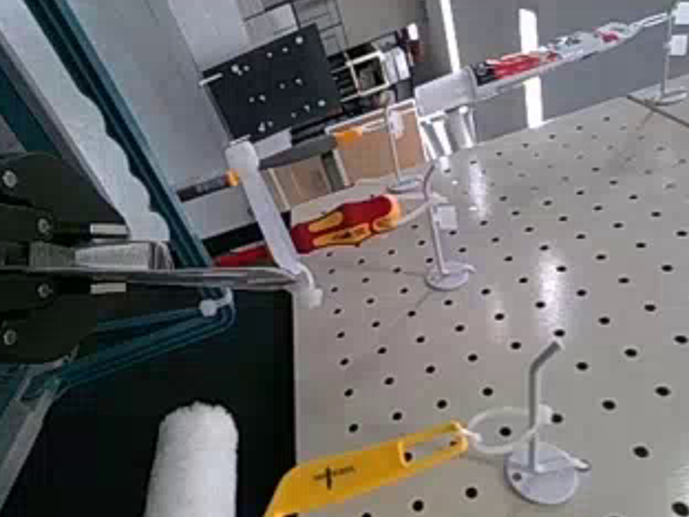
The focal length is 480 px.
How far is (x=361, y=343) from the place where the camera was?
0.363 m

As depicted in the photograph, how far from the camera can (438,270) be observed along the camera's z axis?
39.9 cm

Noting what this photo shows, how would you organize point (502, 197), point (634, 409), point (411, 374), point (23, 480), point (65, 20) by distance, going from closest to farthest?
1. point (65, 20)
2. point (634, 409)
3. point (411, 374)
4. point (23, 480)
5. point (502, 197)

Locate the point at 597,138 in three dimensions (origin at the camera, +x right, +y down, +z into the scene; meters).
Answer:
(0.254, -0.121, 0.492)

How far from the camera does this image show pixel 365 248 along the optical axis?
1.511 ft

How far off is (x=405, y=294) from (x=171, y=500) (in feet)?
0.761

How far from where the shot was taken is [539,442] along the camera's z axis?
261 millimetres

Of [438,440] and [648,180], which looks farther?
[648,180]

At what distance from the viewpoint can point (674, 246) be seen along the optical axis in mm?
347

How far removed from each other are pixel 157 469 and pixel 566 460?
8.20 inches

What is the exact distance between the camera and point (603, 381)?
282 mm

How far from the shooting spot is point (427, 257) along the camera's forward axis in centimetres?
42.2

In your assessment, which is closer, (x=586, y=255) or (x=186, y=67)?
(x=586, y=255)

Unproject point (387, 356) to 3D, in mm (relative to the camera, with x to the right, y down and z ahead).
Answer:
(30, 71, 345)

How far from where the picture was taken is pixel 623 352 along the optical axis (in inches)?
11.54

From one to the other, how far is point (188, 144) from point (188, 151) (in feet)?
0.236

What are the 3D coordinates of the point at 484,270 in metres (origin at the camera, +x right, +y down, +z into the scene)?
(0.111, 0.010, 0.386)

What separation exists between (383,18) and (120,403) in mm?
6495

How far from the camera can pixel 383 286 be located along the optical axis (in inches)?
16.07

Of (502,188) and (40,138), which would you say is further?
(502,188)

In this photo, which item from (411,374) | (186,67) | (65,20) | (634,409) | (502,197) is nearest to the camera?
(65,20)

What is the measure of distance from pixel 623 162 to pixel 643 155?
0.059 feet

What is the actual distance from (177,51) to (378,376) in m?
4.154
